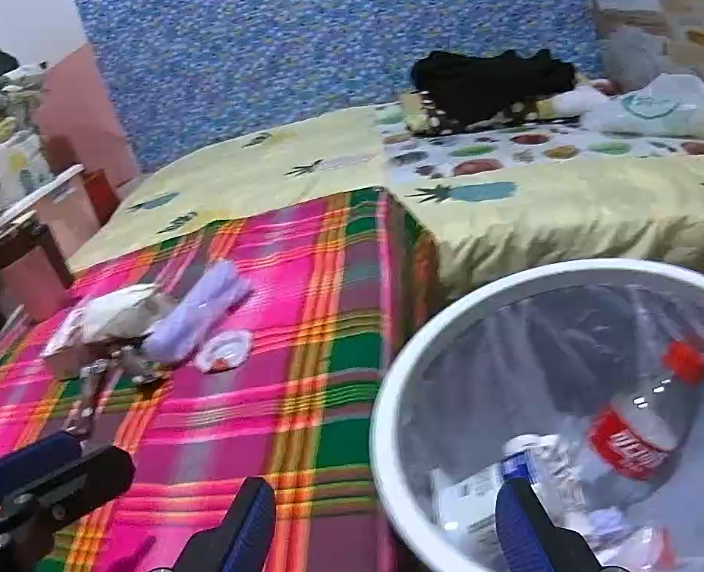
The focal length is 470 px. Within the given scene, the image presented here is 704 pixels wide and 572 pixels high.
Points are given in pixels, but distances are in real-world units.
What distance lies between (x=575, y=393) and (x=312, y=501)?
0.227 metres

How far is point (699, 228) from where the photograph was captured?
1.672 ft

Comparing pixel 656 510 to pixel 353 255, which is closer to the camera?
pixel 656 510

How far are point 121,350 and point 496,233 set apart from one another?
458 mm

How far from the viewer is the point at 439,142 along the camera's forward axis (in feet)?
3.302

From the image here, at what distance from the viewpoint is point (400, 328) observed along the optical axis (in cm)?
35.1

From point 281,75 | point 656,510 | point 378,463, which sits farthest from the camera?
point 281,75

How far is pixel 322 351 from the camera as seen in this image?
314 millimetres

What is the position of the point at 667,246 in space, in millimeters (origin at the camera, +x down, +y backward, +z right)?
(-72, -528, 421)

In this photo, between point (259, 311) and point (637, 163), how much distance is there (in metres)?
0.699

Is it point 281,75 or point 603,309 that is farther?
point 281,75

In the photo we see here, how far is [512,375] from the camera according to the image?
0.314 meters

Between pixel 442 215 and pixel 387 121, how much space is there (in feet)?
2.442

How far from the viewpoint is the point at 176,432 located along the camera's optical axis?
11.08 inches

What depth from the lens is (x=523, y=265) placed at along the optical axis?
583 millimetres

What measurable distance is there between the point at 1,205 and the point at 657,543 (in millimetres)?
1377

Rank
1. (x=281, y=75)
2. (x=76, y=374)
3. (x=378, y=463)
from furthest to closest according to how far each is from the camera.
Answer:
(x=281, y=75), (x=76, y=374), (x=378, y=463)

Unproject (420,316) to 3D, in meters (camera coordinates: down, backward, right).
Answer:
(0.029, -0.446, 0.066)

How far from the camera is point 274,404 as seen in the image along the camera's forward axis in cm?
28.1

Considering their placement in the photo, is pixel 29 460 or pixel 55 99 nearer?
pixel 29 460

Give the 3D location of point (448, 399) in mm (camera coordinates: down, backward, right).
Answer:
(72, -290, 62)

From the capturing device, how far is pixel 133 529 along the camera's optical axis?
0.218m

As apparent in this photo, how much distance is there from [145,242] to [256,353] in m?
0.701
